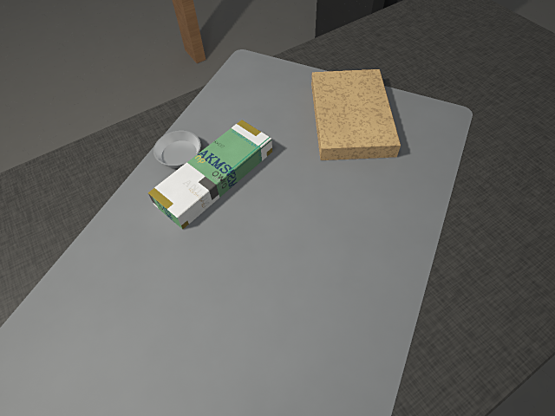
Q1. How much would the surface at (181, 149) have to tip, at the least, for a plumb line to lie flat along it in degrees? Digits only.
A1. 90

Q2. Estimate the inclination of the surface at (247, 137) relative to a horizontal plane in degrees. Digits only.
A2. 0

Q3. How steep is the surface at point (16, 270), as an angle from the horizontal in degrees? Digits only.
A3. 0

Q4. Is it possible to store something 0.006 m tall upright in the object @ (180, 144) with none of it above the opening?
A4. yes

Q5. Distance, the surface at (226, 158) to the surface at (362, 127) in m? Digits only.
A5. 0.175

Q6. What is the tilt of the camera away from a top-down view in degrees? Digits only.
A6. 34

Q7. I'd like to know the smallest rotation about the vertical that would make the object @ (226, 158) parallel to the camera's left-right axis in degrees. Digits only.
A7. 49

